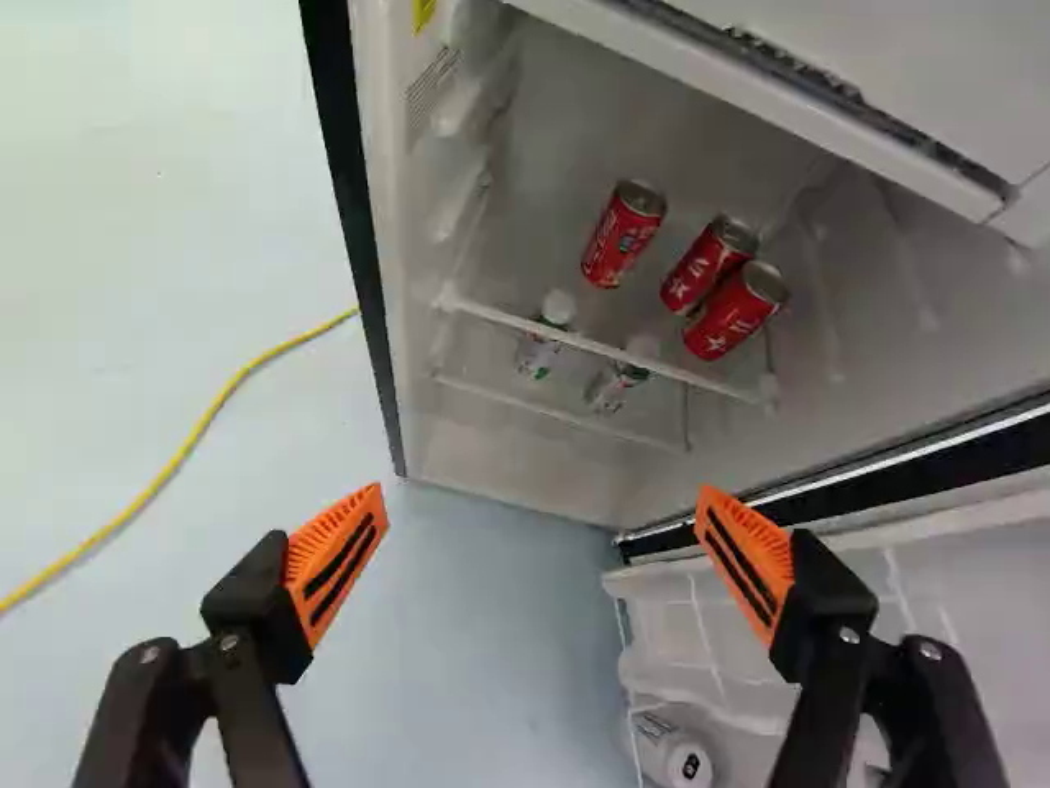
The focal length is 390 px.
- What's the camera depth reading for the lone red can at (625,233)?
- Around 15.4 inches.
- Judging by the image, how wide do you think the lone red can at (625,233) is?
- I'd say 2.1 inches.
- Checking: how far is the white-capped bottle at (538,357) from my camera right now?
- It's roughly 21.4 inches from the lens.
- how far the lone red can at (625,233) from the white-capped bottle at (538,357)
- It comes to 8.0 inches.
